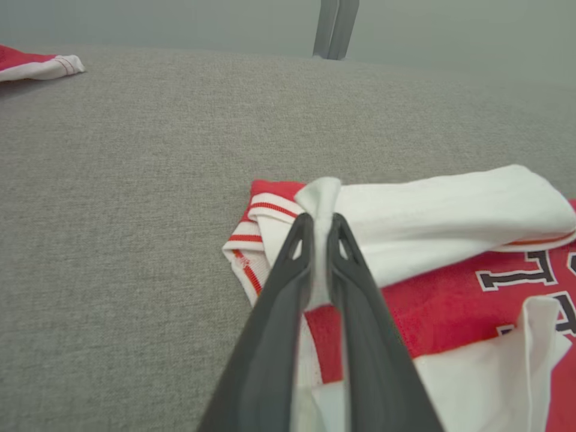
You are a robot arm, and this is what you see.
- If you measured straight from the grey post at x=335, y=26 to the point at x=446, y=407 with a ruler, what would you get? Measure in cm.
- 66.8 cm
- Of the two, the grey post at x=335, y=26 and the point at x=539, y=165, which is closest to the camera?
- The point at x=539, y=165
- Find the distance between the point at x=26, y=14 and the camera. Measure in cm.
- 50.1 cm
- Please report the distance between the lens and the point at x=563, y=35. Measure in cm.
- 65.6 cm
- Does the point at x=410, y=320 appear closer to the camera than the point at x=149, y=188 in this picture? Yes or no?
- Yes
